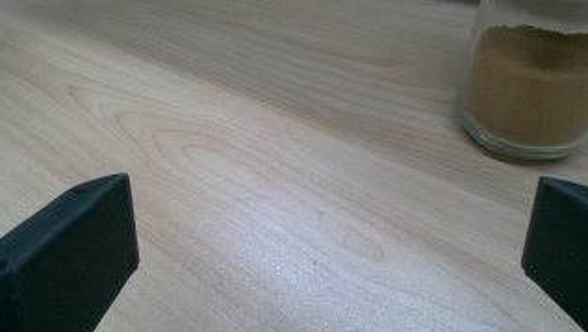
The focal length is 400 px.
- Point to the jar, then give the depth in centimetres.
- (553, 65), 17 cm
